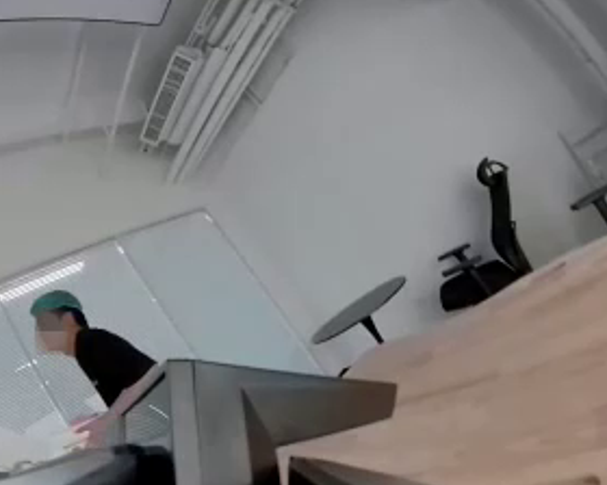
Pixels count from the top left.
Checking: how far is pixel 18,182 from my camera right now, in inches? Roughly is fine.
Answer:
Somewhere near 84 in.
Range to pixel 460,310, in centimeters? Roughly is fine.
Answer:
Looks like 234 cm.
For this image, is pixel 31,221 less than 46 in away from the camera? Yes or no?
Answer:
No.
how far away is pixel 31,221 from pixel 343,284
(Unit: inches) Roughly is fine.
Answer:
About 110 in, straight-line.
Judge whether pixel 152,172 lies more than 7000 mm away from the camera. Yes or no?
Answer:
No.
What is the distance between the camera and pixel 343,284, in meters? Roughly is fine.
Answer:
It's 3.12 m away.
